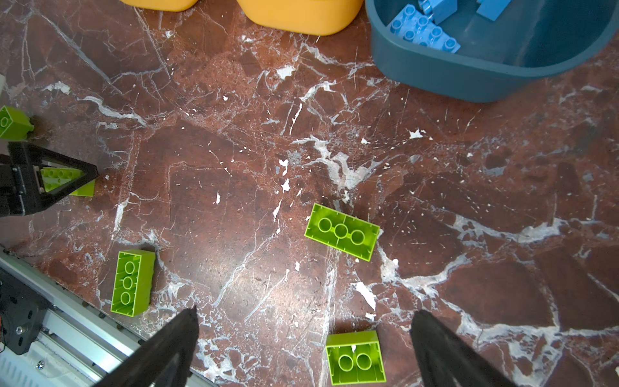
> If the end effector travels 3 cm straight along where it's pointed, does it stop short of the upturned brick? Answer yes or no.
yes
> Work out whether, in its camera frame, the gripper shifts up or down to point straight at the upturned brick.
down
> how far left or right do the fingers have to go to be in line with the upturned brick
right 5.0 cm
